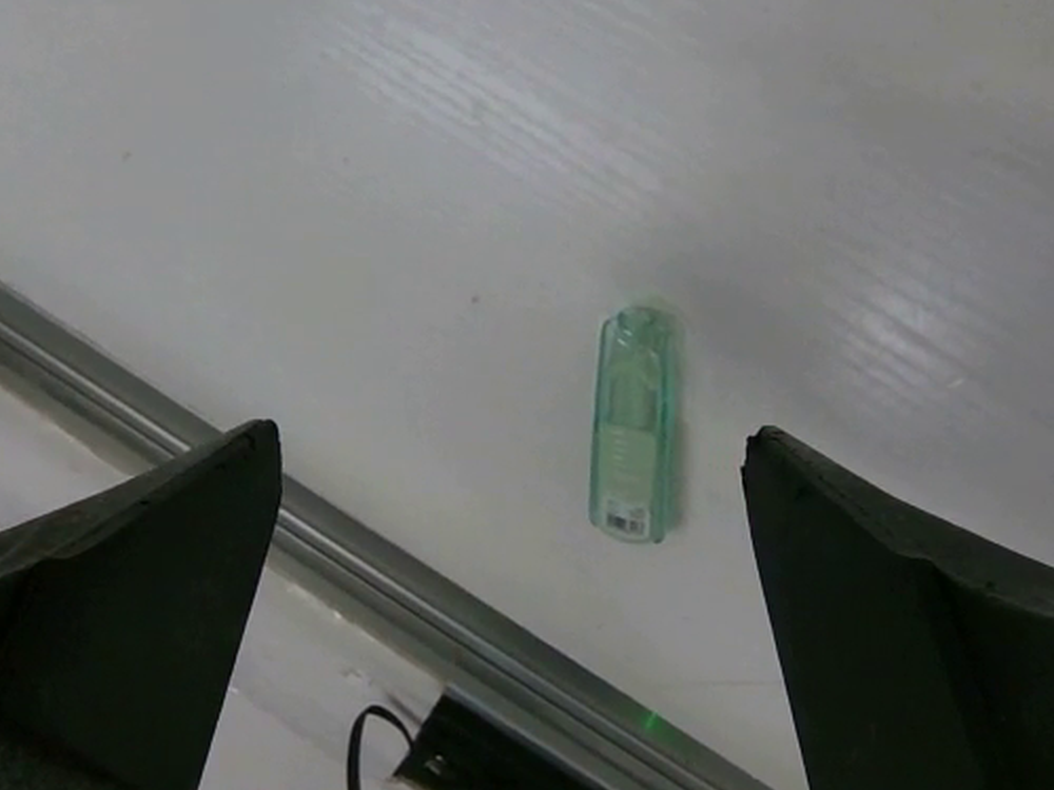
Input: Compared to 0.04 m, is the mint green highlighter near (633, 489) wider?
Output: No.
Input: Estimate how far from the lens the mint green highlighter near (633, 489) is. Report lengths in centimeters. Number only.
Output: 26.4
